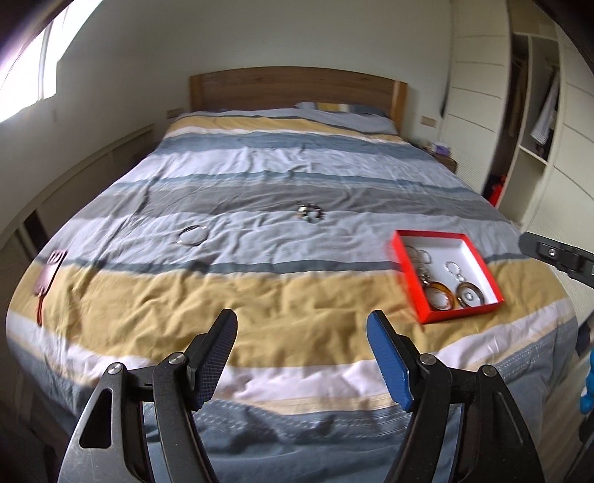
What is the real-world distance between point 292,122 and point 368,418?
154.7 cm

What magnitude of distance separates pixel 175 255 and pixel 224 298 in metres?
0.162

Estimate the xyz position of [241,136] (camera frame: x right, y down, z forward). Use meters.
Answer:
(-0.354, -0.680, 1.175)

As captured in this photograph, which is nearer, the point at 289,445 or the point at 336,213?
the point at 289,445

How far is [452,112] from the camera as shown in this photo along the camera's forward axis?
150.7 centimetres

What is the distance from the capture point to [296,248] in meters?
0.441

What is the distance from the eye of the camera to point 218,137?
3.776 feet

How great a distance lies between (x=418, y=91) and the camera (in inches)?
59.52

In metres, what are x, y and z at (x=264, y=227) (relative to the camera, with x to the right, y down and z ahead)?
(-0.082, -0.055, 0.490)

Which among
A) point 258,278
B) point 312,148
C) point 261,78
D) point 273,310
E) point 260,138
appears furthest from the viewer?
point 261,78

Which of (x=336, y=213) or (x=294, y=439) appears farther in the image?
(x=336, y=213)

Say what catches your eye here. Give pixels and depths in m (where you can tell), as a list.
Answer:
- thin silver bangle (193,236)
- dark beaded bracelet (307,213)
- wooden headboard (297,87): 1.496 m
- pink phone (49,273)
- red box (411,275): 0.373 m

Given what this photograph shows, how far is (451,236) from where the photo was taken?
46.2cm

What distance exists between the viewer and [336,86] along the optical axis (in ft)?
4.918

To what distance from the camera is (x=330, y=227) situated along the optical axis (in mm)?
506

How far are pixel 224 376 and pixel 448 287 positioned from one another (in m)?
0.425

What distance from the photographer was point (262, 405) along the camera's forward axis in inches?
8.71

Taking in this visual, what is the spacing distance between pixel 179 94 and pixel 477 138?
256.2 cm
